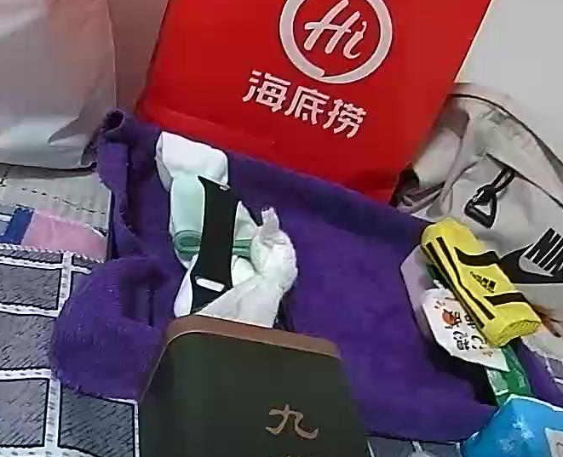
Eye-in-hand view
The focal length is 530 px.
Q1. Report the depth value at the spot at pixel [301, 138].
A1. 41.6 cm

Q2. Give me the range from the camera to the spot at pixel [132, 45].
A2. 44.0 cm

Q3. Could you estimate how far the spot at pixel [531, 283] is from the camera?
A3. 52.4 cm

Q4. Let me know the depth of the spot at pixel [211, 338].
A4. 19.3 cm

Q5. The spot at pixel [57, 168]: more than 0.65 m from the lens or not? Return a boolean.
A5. false

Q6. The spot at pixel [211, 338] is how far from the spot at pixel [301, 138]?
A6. 25.4 cm

